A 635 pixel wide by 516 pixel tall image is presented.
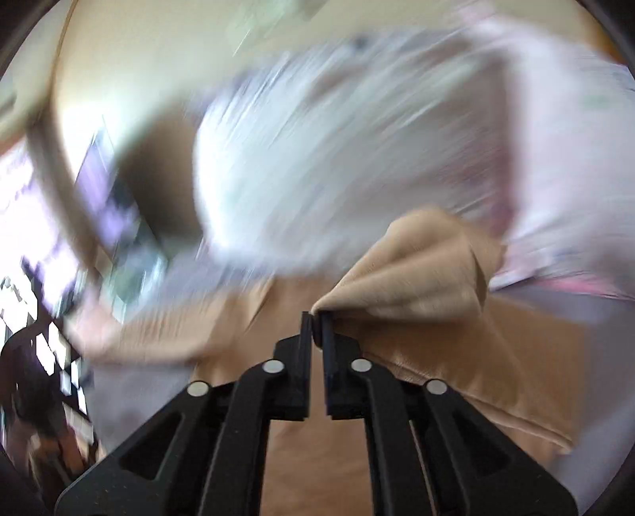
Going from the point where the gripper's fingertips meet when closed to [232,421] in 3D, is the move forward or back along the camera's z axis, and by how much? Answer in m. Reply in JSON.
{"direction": "back", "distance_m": 0.078}

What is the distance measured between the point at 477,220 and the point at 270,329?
0.987 feet

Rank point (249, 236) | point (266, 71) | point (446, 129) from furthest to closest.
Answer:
point (249, 236) → point (266, 71) → point (446, 129)

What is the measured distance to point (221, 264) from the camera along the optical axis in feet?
1.48

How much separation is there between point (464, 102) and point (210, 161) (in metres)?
0.38

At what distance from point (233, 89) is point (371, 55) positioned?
22.7 cm

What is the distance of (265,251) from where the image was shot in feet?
1.24

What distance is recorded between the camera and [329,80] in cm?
23.0

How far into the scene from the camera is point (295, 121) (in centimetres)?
26.0

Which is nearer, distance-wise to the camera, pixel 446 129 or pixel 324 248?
pixel 446 129

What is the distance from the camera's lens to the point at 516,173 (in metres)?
0.21

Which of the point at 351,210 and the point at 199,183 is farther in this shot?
the point at 199,183

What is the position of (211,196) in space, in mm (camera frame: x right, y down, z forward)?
(-178, -107, 375)

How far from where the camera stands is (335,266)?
1.151ft

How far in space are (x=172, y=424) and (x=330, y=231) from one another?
284 millimetres

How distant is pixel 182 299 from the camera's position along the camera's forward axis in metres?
0.39

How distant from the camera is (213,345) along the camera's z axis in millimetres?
283

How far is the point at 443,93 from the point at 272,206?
0.26 meters

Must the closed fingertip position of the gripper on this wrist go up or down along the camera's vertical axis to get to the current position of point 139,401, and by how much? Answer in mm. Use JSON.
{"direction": "down", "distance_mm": 162}

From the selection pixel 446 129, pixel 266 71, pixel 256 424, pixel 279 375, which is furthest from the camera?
pixel 266 71

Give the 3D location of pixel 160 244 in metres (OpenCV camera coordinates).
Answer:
(-0.672, -0.067, 0.892)

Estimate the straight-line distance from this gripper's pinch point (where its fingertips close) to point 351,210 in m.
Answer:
0.19

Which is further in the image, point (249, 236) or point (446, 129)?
point (249, 236)

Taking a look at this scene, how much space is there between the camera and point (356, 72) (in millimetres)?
217

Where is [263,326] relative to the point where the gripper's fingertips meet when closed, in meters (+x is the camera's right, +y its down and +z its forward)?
(-0.070, 0.048, 0.172)

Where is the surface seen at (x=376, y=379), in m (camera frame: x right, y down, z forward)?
(0.018, 0.037, 0.069)

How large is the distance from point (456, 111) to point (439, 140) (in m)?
0.04
